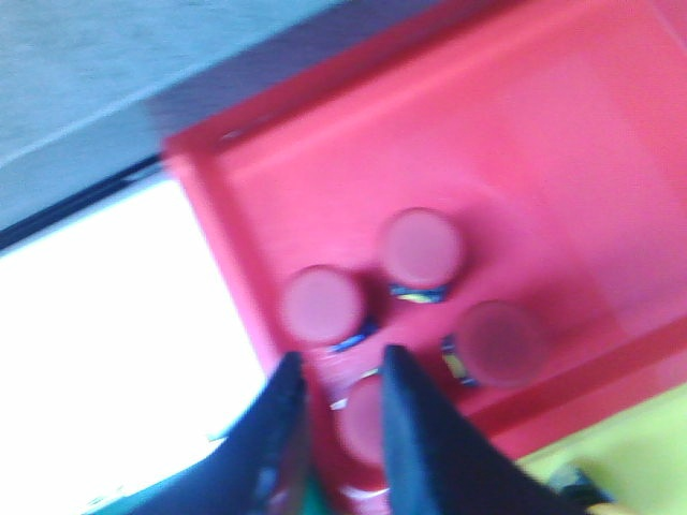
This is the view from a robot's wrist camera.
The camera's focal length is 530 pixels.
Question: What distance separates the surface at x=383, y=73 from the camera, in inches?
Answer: approx. 13.2 inches

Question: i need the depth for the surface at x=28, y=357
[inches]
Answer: approx. 13.3 inches

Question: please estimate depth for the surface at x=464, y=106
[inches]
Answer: approx. 12.8 inches

